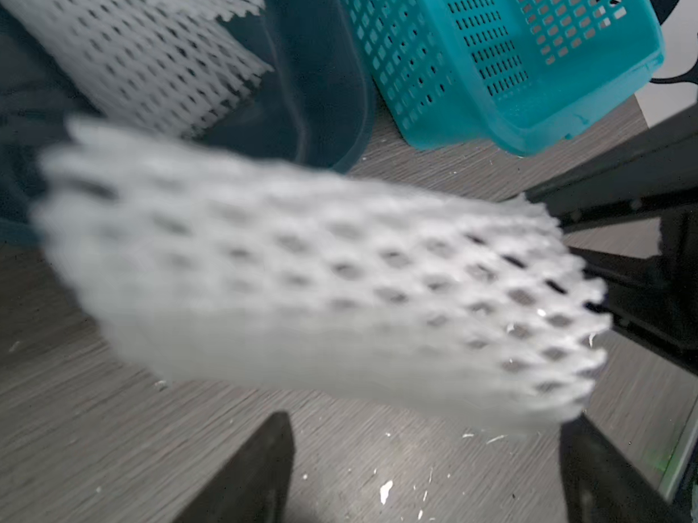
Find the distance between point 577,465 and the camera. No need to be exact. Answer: 8 centimetres
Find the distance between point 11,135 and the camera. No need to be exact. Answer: 18 centimetres
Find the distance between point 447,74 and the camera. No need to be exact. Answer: 18 centimetres
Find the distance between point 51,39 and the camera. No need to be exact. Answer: 17 centimetres
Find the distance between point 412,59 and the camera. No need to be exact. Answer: 20 centimetres
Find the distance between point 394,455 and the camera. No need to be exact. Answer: 24 centimetres
